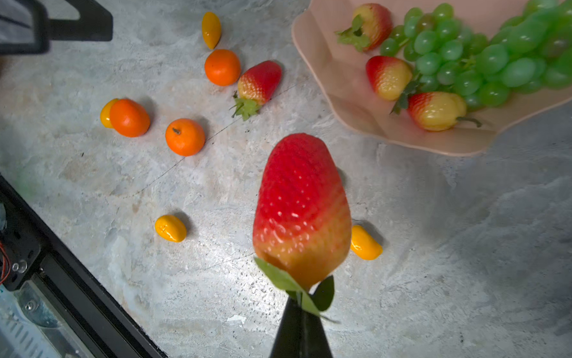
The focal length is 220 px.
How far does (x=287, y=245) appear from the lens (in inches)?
3.20

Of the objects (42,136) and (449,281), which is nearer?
(449,281)

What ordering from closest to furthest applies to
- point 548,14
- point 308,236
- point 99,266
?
1. point 308,236
2. point 548,14
3. point 99,266

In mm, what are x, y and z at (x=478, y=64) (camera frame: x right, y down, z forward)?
(151, -84, 163)

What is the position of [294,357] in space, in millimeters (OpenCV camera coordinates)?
(3, 48, 62)

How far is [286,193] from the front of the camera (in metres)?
0.089

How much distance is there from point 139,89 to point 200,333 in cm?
30.4

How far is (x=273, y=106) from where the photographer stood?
0.273 meters

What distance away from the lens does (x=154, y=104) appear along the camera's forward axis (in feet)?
0.997

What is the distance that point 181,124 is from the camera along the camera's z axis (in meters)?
0.261

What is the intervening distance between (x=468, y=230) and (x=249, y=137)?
259 mm

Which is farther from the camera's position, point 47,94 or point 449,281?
point 47,94

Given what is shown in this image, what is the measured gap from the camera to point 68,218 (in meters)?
0.306

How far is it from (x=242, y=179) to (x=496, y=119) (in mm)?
254

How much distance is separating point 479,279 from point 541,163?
0.129 m

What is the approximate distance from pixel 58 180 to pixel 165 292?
0.719 feet

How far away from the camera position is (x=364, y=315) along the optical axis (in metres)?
0.222

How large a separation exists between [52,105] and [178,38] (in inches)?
8.31

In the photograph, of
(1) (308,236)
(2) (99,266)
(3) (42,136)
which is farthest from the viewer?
(3) (42,136)

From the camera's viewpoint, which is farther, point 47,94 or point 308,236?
point 47,94

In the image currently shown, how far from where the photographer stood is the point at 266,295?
0.795 feet

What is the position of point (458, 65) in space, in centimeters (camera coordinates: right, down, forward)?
(15.2, -9.2, 18.4)

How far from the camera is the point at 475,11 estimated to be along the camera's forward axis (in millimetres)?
226
